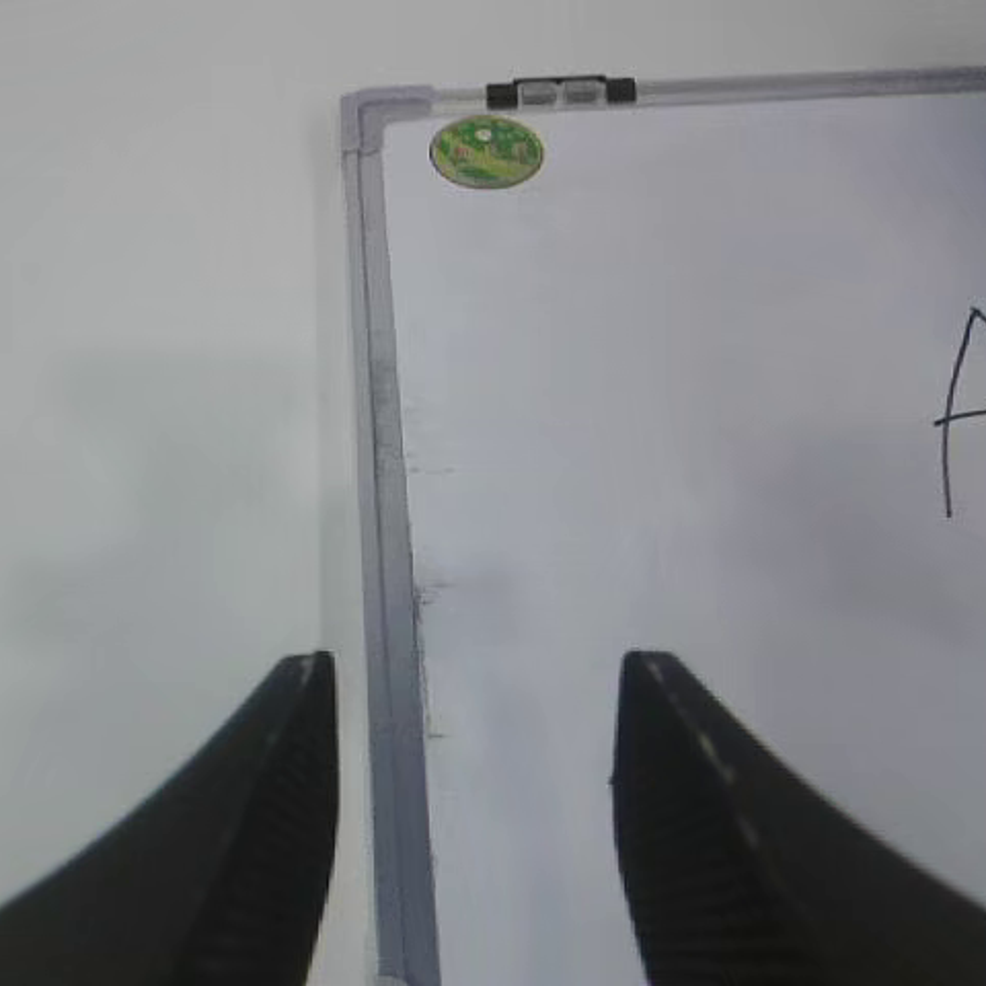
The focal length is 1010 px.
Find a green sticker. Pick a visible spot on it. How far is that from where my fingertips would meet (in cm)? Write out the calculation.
Where the fingertips would meet: pixel (481, 757), depth ≈ 12.0 cm
Green sticker: pixel (479, 153), depth ≈ 49.5 cm
Forward = object depth − fingertip depth = 49.5 − 12.0 = 37.5 cm
Right of the fingertips ≈ 0.7 cm
Down from the fingertips ≈ -18.5 cm
Distance = √(forward² + right² + down²) = √(37.5² + 0.7² + (-18.5)²) = 41.8 cm
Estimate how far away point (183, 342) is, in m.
0.43
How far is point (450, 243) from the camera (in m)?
0.46
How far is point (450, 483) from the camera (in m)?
0.38
